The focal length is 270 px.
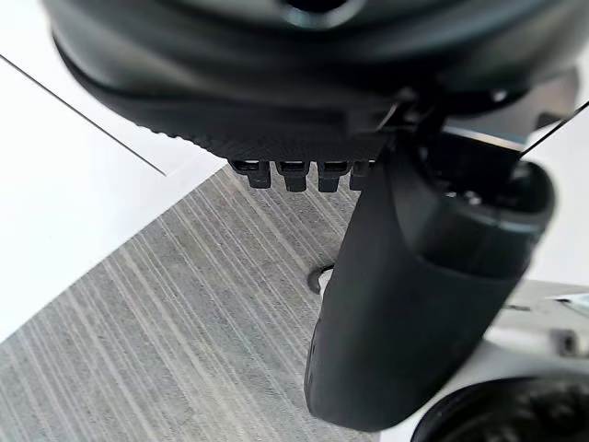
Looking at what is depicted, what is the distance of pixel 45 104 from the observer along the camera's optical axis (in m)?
0.34

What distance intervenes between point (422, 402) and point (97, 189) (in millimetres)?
598

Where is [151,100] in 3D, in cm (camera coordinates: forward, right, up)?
(5.2, -2.9, 2.5)

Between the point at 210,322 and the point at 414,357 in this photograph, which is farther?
the point at 210,322

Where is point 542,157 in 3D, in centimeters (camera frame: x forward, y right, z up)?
(27.7, 23.8, 7.8)

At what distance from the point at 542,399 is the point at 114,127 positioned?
0.55m

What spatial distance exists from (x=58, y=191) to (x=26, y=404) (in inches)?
21.83

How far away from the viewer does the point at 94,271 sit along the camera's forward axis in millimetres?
655

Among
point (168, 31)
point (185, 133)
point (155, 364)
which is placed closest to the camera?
point (168, 31)

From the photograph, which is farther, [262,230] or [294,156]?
[262,230]

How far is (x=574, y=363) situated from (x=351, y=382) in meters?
0.06

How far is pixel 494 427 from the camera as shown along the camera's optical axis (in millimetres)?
74

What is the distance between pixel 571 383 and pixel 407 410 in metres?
0.04

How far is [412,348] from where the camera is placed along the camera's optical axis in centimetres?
6.5

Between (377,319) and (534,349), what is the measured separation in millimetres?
49

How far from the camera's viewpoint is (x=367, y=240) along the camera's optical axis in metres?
0.06

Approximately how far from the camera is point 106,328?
0.63 meters

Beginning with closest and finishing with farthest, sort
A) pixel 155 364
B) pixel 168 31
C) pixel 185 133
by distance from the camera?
pixel 168 31, pixel 185 133, pixel 155 364

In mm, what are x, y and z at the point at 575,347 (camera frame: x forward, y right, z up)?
(73, 73, -31)

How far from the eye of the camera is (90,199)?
1.654 ft

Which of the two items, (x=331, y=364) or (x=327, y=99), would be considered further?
(x=331, y=364)

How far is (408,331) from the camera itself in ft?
0.20

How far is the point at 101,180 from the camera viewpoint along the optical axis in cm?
48.6
